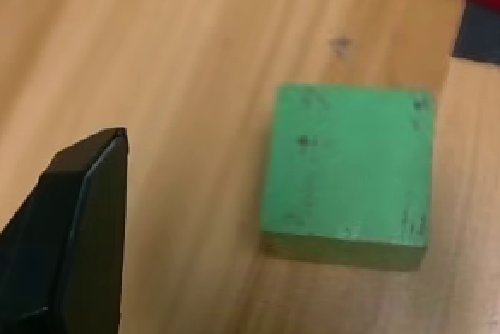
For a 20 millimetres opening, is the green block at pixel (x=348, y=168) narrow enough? nope
